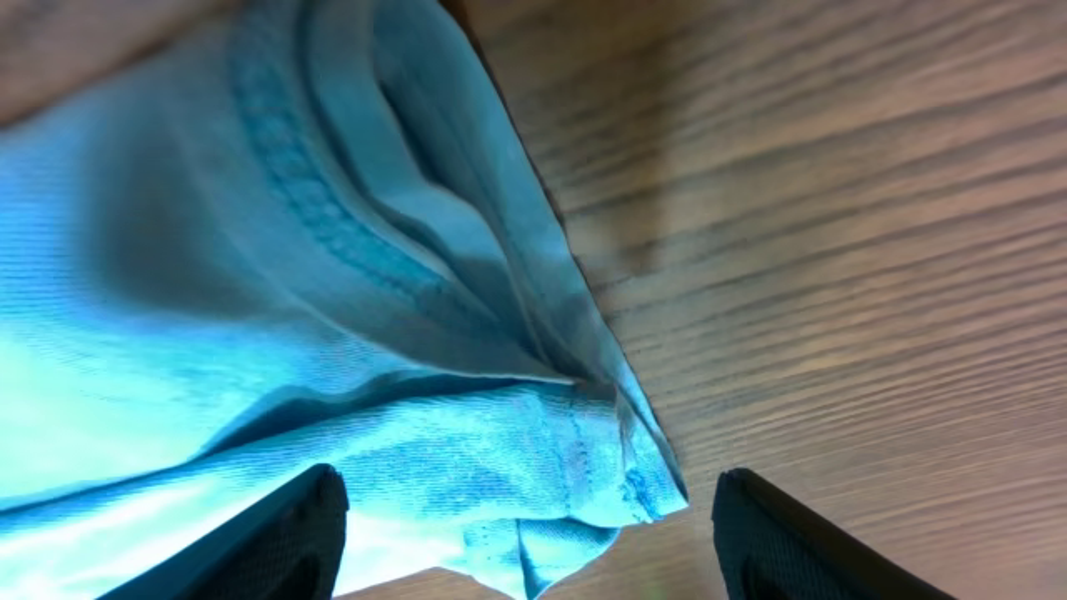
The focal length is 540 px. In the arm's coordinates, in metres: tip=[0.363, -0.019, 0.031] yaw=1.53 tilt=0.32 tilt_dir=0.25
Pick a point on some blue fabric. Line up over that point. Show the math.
Blue fabric: pixel (394, 374)
Where the gripper would land: (518, 400)
Offset right in the picture ~ -0.025 m
Offset up in the picture ~ 0.003 m
Picture right, in the arm's axes = (cos(yaw), sin(yaw)) = (cos(1.53), sin(1.53)) = (0.041, 0.999)
Picture up, in the arm's axes = (-sin(yaw), cos(yaw)) = (-0.999, 0.041)
Move = offset right * picture right + offset up * picture up = -0.025 * (0.041, 0.999) + 0.003 * (-0.999, 0.041) = (-0.004, -0.025) m
Goal = tip + move = (0.363, -0.019) + (-0.004, -0.025) = (0.359, -0.044) m
Distance to move = sqrt((-0.004)**2 + (-0.025)**2) = 0.025 m
Lined up already (within 0.02 m)? 0.025 >= 0.02, so no
